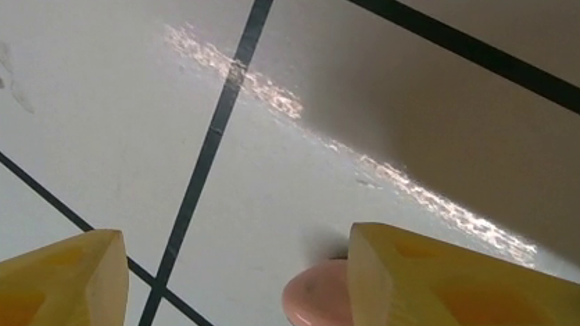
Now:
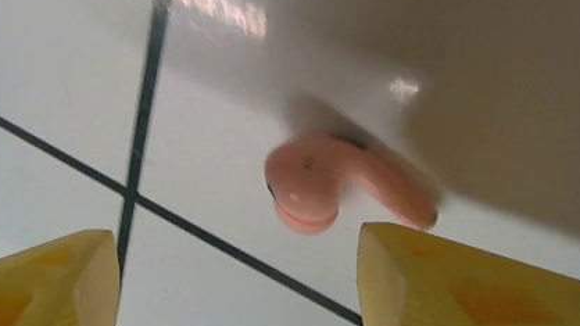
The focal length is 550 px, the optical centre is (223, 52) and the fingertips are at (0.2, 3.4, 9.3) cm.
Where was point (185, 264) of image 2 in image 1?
out of view
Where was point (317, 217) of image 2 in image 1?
out of view
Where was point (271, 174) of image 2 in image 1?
[291, 299]
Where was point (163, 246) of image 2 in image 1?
out of view
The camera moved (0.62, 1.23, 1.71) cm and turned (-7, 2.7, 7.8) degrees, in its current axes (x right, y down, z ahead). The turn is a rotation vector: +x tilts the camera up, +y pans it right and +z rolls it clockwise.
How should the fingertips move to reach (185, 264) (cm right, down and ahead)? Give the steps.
In image 1: out of view, so can't triangulate
Depth ~ 14.5 cm
Right of the camera = (x - centre x) * depth / focal length = (185 - 223) * 14.5 / 550 = -1.0 cm
Down from the camera = (y - centre y) * depth / focal length = (264 - 52) * 14.5 / 550 = 5.6 cm
From the fingertips = (right, down, depth) - fingertips = (-1.0, 5.6, 14.5) - (0.2, 3.4, 9.3) = (-1.2, 2.2, 5.2) cm
If I closed now, would that point be between the fingertips? no
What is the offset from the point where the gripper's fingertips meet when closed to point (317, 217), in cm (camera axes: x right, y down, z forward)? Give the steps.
In image 1: out of view, so can't triangulate
Depth ~ 10.6 cm
Right of the camera = (x - centre x) * depth / focal length = (317 - 223) * 10.6 / 550 = 1.8 cm
Down from the camera = (y - centre y) * depth / focal length = (217 - 52) * 10.6 / 550 = 3.2 cm
From the fingertips = (right, down, depth) - fingertips = (1.8, 3.2, 10.6) - (0.2, 3.4, 9.3) = (1.6, -0.2, 1.3) cm
If I closed now, would that point be between the fingertips? maybe
